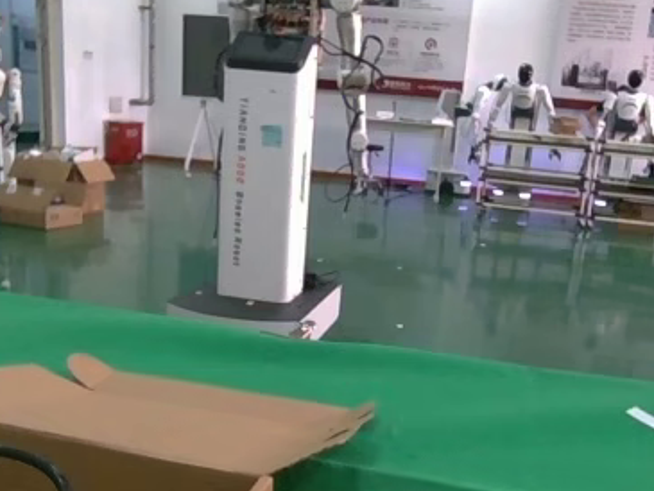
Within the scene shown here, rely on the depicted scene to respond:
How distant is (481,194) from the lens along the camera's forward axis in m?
5.926

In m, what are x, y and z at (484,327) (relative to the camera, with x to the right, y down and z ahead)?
(0.757, 0.391, 3.308)

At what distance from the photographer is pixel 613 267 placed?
4499 millimetres

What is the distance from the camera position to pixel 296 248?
8.895 feet

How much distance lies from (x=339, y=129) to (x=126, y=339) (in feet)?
18.186

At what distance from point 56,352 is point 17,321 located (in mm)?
113

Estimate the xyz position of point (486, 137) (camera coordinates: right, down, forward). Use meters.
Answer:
(1.341, -0.903, 5.891)

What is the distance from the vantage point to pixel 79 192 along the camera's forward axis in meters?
5.129

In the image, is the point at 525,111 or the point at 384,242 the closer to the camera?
the point at 384,242

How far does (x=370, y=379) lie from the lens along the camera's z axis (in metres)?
0.717

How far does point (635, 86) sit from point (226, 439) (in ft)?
20.394

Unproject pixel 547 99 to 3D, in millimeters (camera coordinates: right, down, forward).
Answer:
(1855, -1224, 5883)

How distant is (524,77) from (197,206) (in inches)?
116.82

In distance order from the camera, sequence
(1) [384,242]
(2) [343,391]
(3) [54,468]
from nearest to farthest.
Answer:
1. (3) [54,468]
2. (2) [343,391]
3. (1) [384,242]

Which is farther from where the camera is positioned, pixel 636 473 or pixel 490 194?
pixel 490 194

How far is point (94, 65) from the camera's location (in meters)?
6.711

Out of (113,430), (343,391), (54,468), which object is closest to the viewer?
(54,468)

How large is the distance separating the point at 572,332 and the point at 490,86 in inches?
128.75

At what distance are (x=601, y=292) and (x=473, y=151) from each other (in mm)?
2380

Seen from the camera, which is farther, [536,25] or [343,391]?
[536,25]

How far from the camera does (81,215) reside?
509.0cm

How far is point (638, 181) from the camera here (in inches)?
220.15

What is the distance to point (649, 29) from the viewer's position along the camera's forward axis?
19.377 feet
